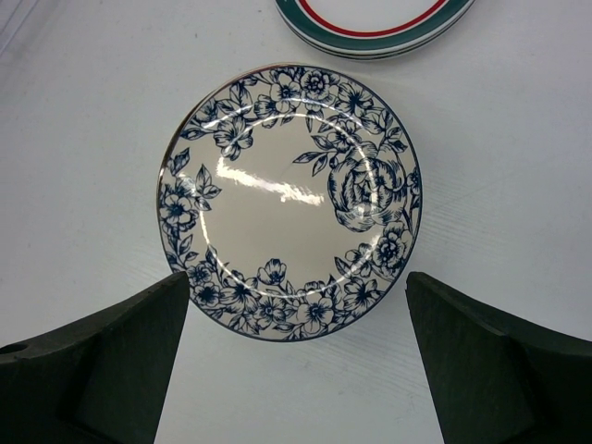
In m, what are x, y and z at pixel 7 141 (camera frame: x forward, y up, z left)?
(0.435, 0.101, 0.354)

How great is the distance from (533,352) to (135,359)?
0.097m

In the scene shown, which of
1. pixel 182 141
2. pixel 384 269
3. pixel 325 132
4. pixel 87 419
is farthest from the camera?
pixel 182 141

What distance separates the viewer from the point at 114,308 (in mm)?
105

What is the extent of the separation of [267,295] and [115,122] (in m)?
0.272

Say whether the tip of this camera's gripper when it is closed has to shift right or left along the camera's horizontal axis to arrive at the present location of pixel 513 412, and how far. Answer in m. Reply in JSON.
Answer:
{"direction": "right", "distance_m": 0.047}

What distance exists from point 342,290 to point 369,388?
11.9 centimetres

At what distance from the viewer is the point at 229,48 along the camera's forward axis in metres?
0.373

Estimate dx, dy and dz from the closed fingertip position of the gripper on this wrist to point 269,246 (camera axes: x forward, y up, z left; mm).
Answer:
(144, 6, 23)

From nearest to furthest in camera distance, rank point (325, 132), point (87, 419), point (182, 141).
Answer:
point (87, 419)
point (325, 132)
point (182, 141)

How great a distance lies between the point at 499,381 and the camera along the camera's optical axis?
80 mm

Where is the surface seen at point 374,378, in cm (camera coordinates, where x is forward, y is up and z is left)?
(32.7, -13.9, -6.6)

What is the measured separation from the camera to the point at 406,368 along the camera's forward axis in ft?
1.052

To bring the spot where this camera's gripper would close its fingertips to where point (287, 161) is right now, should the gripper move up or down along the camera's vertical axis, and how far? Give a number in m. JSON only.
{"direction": "up", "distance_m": 0.074}

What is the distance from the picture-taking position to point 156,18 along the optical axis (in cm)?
39.5

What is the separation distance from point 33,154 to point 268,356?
1.189 feet

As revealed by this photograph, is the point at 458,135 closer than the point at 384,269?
No

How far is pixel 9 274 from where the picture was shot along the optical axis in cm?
42.6

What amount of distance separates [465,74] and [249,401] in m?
0.365

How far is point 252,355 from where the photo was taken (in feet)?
1.159

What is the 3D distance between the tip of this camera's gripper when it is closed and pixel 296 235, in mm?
139

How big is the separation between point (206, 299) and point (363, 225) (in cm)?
13.7

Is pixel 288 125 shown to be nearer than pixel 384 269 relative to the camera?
No

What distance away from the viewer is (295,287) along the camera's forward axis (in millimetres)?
283

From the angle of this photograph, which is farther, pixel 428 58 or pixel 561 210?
pixel 428 58

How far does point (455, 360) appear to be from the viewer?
0.102m

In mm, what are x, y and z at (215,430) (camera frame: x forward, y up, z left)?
(359, -205, 84)
